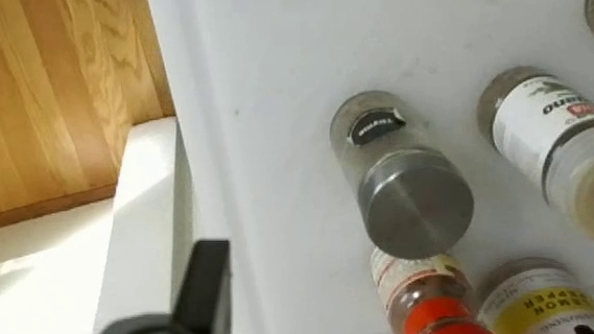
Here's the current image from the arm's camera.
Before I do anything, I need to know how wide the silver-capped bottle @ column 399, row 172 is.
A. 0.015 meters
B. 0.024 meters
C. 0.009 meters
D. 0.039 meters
D
